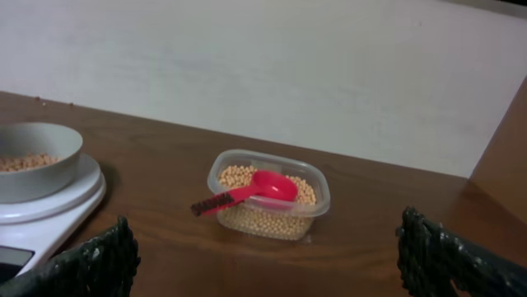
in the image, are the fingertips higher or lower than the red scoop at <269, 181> Lower.
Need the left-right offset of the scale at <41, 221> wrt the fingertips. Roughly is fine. 23 cm left.
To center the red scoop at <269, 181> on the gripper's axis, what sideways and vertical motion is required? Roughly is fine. 1 cm right, 12 cm down.
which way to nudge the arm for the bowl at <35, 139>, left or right Left.
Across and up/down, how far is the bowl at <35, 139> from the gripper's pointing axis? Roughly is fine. 29 cm left, 6 cm down.
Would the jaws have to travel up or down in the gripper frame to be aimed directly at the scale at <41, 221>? Down.
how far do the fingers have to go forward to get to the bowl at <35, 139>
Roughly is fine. 24 cm.
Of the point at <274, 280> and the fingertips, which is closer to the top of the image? The fingertips.
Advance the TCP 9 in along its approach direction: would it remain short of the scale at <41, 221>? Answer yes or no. No.
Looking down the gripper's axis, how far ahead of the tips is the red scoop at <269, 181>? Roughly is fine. 24 cm.
